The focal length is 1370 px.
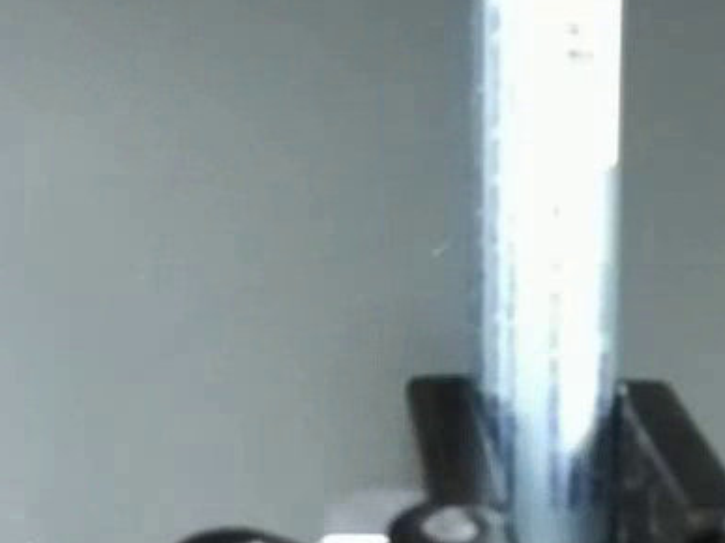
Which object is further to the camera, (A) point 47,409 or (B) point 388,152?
(B) point 388,152

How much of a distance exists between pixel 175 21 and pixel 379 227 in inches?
2.51

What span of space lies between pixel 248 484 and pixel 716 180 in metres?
0.124

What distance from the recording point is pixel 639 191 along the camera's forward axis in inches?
11.86

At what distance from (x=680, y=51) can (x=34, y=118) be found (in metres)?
0.145

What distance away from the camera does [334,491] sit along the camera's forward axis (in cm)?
26.6

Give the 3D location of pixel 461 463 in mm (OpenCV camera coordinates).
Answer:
(10, 20, 143)

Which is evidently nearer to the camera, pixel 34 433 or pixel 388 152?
pixel 34 433

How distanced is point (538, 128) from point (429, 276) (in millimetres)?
127

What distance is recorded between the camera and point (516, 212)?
0.535ft

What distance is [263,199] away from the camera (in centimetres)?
28.6

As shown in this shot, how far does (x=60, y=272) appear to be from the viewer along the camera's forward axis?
0.273 m

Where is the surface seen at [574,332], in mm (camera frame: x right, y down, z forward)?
(25, 7, 162)

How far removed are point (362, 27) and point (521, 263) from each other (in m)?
0.153

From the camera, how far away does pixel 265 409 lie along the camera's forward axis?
27.0 centimetres

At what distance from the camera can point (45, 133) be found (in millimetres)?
284

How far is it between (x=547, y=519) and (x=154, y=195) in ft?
0.472

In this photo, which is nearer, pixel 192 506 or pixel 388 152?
pixel 192 506

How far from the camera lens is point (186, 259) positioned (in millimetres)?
279

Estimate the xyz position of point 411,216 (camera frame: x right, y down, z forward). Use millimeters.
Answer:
(10, -12, 290)

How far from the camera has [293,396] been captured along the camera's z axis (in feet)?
0.892
